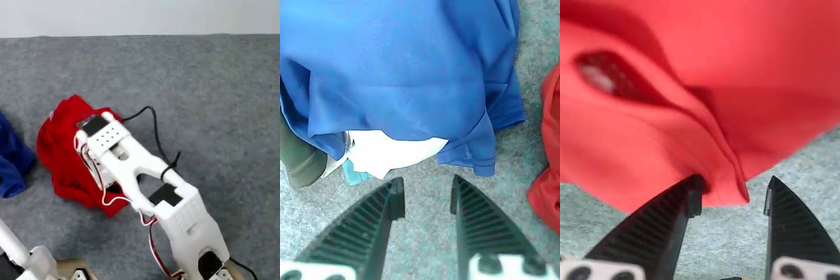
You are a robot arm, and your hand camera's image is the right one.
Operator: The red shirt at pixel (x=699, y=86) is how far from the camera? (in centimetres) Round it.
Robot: Estimated at 11 centimetres.
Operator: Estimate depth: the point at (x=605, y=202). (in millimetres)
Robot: About 161 millimetres.
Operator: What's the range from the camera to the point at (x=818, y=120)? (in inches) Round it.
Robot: 5 inches from the camera.
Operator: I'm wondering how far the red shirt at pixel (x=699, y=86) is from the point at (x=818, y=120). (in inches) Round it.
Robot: 2 inches
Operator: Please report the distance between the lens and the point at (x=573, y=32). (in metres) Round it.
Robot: I'd estimate 0.09 metres.
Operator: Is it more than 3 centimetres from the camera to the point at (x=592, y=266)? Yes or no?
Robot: yes
